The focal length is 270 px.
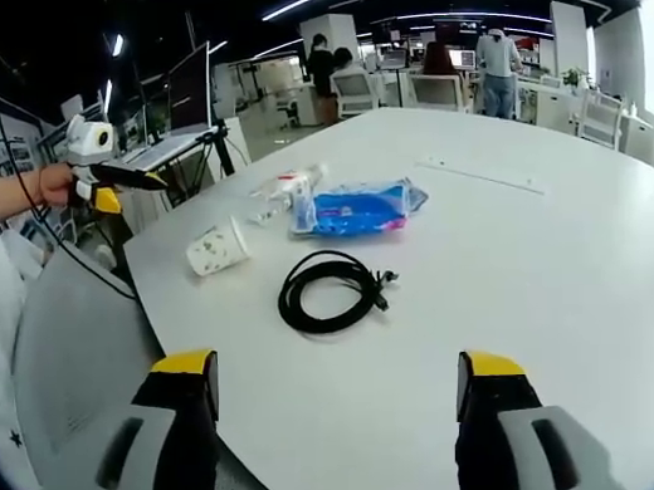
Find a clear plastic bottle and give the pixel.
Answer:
[284,194]

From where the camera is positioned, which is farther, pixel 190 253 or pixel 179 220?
pixel 179 220

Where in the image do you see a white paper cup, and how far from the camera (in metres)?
[218, 248], 0.336 metres

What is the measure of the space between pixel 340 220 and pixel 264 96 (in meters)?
5.394

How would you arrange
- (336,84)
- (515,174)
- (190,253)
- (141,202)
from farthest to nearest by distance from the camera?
(336,84) → (141,202) → (515,174) → (190,253)

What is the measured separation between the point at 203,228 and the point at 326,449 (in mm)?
452

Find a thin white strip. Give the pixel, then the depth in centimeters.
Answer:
(481,176), 45.1 centimeters

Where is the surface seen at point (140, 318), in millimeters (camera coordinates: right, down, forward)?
(-294, 119, 331)

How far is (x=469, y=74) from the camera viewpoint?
2394 mm

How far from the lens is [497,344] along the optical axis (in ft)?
0.661

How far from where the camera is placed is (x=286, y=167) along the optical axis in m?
0.660

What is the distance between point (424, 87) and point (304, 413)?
7.591ft

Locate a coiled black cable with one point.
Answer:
(332, 290)

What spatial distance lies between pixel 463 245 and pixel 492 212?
0.103 meters

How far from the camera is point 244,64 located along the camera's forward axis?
14.297 ft

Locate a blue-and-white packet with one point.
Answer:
(356, 207)

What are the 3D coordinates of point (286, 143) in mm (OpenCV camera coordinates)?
(-596, -1464, 3622)

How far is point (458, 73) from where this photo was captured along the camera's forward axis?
1593mm

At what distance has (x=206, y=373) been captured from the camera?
8.6cm

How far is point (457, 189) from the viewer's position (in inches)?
16.86

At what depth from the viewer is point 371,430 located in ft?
0.567

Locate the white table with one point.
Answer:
(571, 282)

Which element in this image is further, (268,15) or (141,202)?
(268,15)
